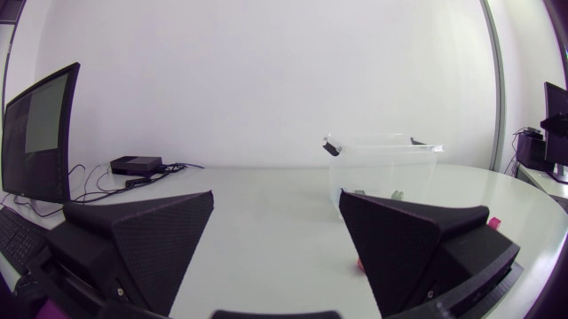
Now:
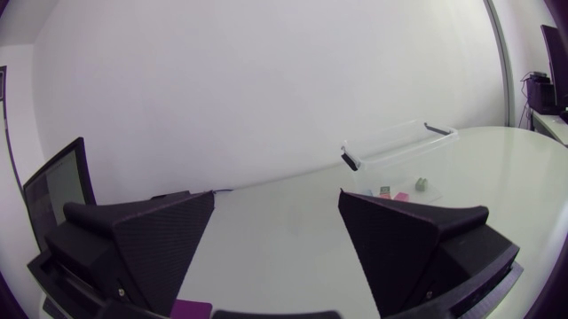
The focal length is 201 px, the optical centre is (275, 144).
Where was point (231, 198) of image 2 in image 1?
[201, 177]
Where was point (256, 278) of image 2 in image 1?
[206, 246]
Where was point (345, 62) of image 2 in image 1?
[346, 71]
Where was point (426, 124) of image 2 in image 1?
[412, 139]
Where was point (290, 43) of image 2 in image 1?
[299, 41]
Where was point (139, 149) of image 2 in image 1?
[127, 105]
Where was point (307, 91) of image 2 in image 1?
[303, 88]
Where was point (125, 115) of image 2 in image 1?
[124, 69]
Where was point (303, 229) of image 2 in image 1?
[268, 212]
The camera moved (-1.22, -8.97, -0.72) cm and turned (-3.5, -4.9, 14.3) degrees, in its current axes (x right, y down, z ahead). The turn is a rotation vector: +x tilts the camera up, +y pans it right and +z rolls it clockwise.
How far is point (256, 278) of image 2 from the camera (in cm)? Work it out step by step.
Match in image 1: (206, 246)
Lens distortion: too large to triangulate
Estimated depth: about 35.9 cm
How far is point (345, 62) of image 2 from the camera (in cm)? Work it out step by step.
Match in image 1: (346, 71)
Lens distortion: too large to triangulate
Estimated depth: about 70.1 cm
